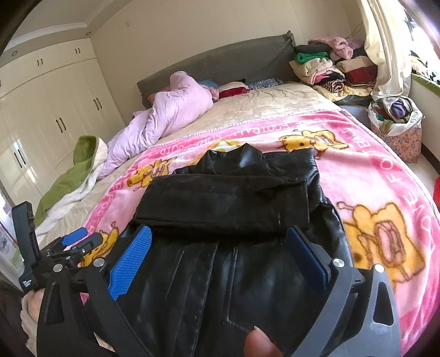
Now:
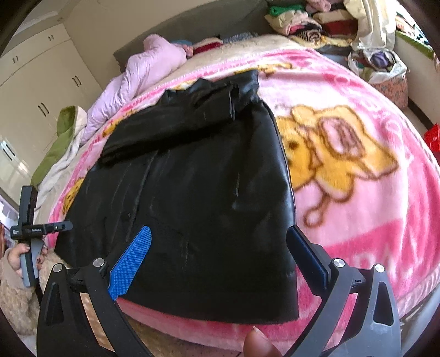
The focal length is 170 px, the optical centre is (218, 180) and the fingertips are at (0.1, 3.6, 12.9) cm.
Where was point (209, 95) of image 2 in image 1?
[279, 188]
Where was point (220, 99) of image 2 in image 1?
[297, 203]
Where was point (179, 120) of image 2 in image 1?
[243, 213]
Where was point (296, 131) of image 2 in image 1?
[359, 240]
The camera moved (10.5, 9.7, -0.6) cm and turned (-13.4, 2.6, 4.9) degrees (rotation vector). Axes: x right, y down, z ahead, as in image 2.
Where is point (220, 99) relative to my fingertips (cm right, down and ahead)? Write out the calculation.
Match in image 1: (297, 203)
Lens distortion: too large to triangulate
Estimated depth ≈ 25.0 cm
Right of the camera ≈ 0.3 cm
Down from the camera ≈ -13.0 cm
Offset = (right, down, depth) − fingertips = (0.3, -13.0, 25.0) − (0.1, 3.6, 12.9) = (0.2, -16.6, 12.1) cm
If I closed now, would that point be between the fingertips? no
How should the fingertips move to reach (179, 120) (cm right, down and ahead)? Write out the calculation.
Match in image 1: (243, 213)
Lens distortion: small
Without the rotation = (243, 213) rotated by (13.4, -2.6, -4.9) degrees = (236, 171)
Parallax in x = 236 − 179 = 57 px
Pixels from centre = 236 − 218 = 18 px
Depth = (focal length × move right − pixels from centre × move ahead) ÷ parallax = (170 × 10.5 − 18 × (-0.6)) ÷ 57 = (1785 − (-10.8)) ÷ 57 = 1795.8 ÷ 57 = 31.5 cm
Right of the camera ≈ -7.8 cm
Down from the camera ≈ -11.8 cm
Offset = (right, down, depth) − fingertips = (-7.8, -11.8, 31.5) − (0.1, 3.6, 12.9) = (-7.9, -15.4, 18.6) cm
If I closed now, would that point be between the fingertips? no
